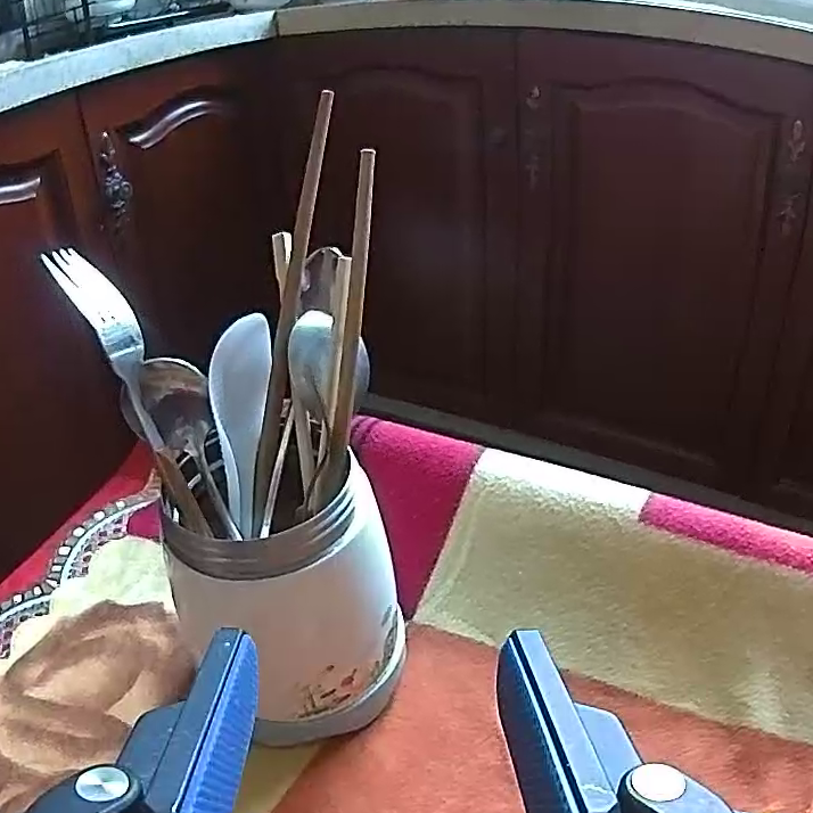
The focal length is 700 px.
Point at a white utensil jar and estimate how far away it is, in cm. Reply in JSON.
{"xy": [312, 591], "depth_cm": 26.7}
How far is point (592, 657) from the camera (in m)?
0.332
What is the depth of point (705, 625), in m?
0.318
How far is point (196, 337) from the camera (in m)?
1.076
